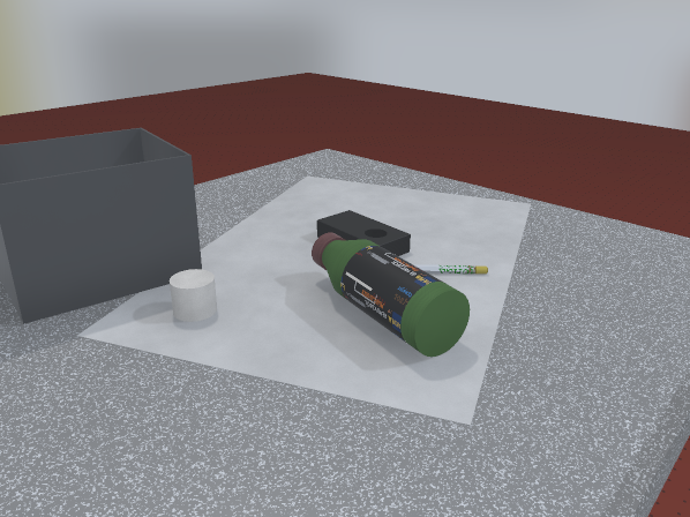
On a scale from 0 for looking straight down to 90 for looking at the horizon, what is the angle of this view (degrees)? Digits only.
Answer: 65
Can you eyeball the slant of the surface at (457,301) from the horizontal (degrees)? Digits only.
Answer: 90
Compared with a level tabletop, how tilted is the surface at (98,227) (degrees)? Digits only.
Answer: 90
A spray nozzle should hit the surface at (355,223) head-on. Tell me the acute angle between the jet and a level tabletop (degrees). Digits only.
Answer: 90
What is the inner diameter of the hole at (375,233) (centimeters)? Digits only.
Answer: 2
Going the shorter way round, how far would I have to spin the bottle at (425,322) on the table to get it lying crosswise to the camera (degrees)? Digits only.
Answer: 56
